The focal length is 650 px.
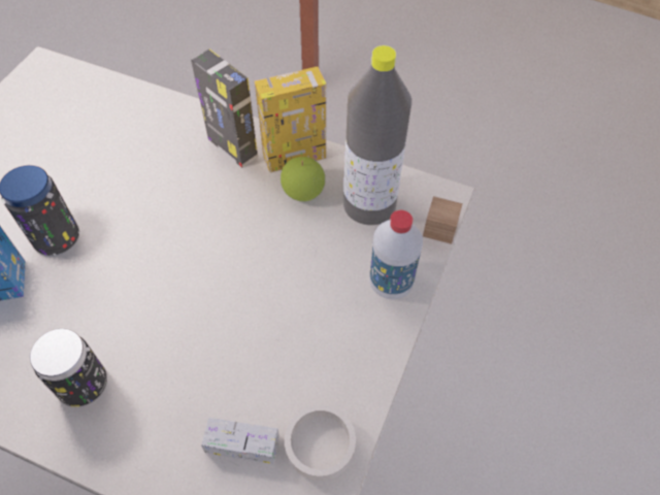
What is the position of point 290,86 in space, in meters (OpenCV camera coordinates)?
(-0.060, -0.244, 0.977)

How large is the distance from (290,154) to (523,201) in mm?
1332

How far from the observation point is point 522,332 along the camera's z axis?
1.930 m

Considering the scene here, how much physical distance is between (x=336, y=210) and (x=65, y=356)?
1.531 ft

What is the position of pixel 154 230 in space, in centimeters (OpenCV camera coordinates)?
(-28.0, -2.7, 103.8)

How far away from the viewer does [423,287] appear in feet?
3.230

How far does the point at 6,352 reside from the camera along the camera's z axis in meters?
0.922

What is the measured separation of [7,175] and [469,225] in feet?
5.023

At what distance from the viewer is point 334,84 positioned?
2510 millimetres

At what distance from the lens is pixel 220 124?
3.492 feet

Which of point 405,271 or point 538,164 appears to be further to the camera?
point 538,164

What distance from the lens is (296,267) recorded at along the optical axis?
1002 millimetres

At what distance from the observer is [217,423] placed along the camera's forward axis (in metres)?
0.835

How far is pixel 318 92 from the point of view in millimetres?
990

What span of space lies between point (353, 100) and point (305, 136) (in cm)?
21.2

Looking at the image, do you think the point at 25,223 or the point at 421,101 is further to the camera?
the point at 421,101

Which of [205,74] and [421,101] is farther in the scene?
[421,101]
